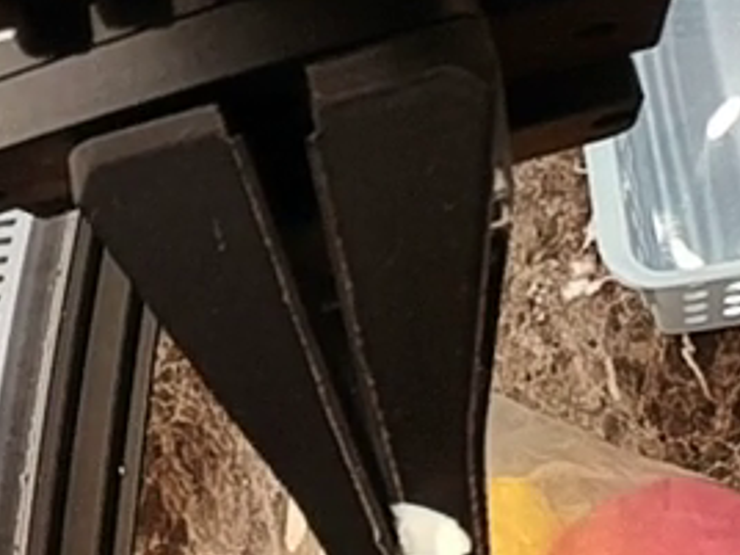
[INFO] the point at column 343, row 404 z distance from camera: 106 millimetres
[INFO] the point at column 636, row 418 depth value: 354 millimetres
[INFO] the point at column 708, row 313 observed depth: 327 millimetres
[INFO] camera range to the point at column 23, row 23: 101 millimetres
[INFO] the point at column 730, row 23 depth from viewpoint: 398 millimetres
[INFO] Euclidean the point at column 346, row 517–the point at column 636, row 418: 270 millimetres
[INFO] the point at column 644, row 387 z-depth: 357 millimetres
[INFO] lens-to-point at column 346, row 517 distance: 106 millimetres
